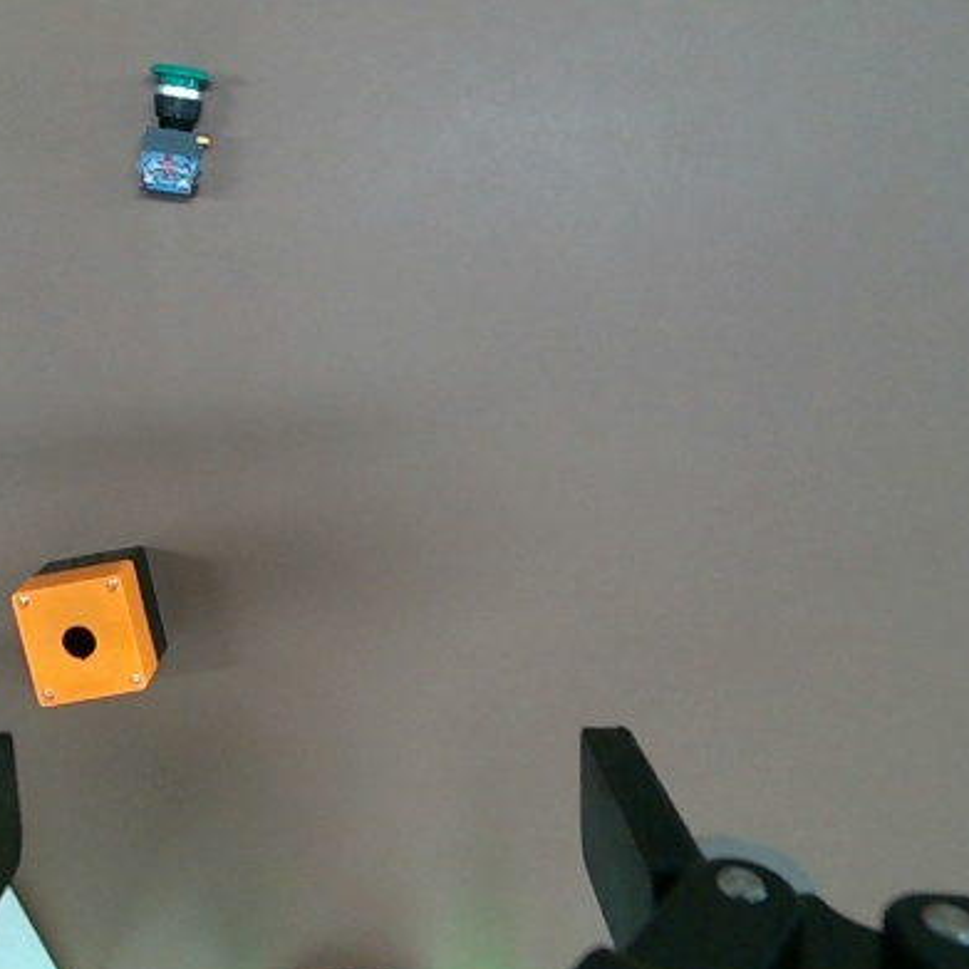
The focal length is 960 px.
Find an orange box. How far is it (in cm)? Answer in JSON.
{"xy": [90, 620], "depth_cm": 60.3}
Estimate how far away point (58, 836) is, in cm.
69.6
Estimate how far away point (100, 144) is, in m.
0.62
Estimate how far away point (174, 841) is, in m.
0.69
